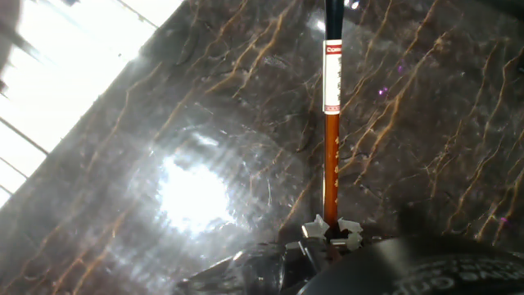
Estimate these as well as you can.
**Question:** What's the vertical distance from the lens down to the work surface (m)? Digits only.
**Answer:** 0.355

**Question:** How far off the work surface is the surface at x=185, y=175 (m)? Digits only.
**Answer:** 0.000

